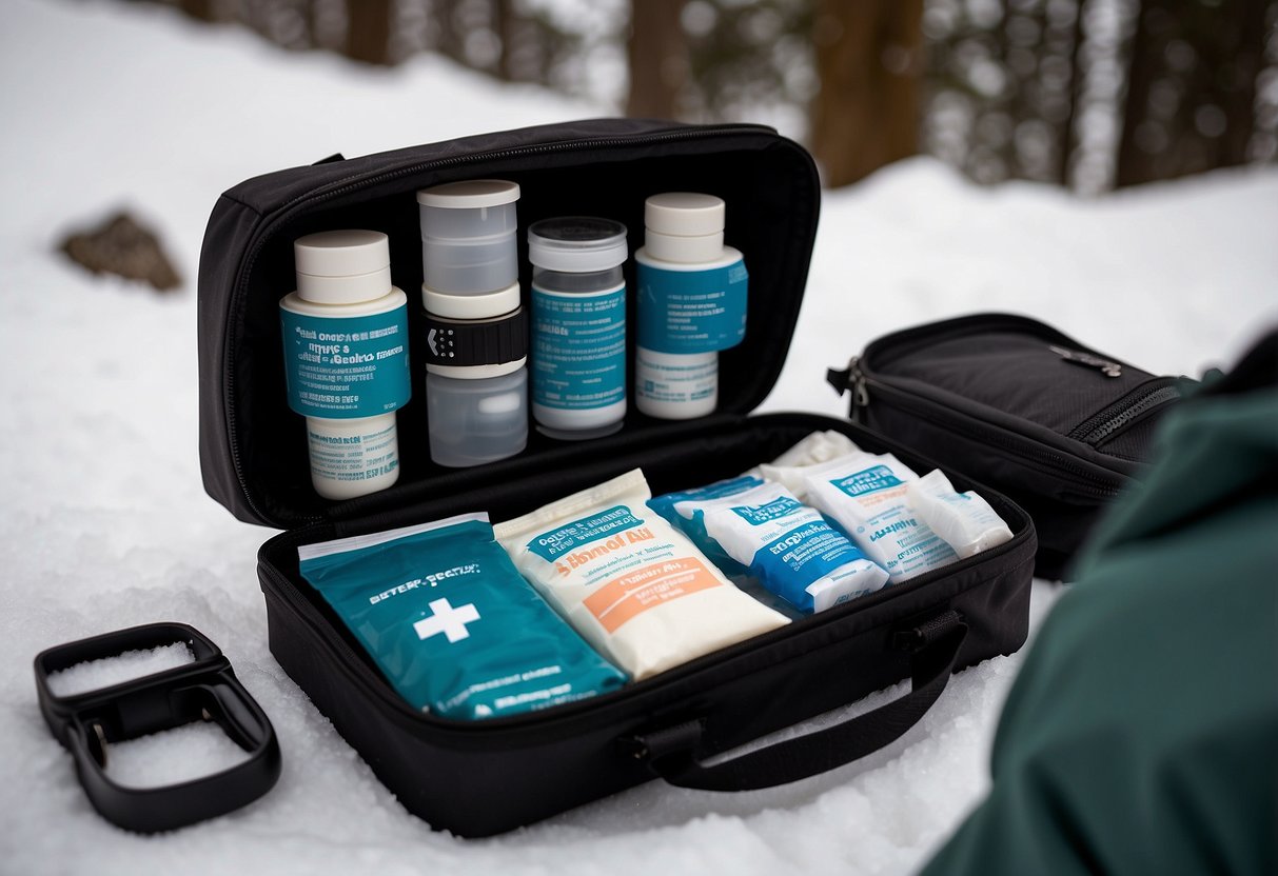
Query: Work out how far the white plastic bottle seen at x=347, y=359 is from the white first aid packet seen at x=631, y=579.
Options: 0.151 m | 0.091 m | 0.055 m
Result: 0.151 m
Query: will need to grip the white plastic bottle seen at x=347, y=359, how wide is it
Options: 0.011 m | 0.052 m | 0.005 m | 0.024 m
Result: 0.052 m
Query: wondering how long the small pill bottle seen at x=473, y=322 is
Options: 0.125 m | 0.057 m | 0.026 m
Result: 0.125 m
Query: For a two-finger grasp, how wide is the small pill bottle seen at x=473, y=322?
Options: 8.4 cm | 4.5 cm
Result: 4.5 cm
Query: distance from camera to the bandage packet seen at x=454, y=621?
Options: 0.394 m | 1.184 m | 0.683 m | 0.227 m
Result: 0.683 m
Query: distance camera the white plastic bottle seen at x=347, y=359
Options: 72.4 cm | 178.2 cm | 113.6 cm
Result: 72.4 cm
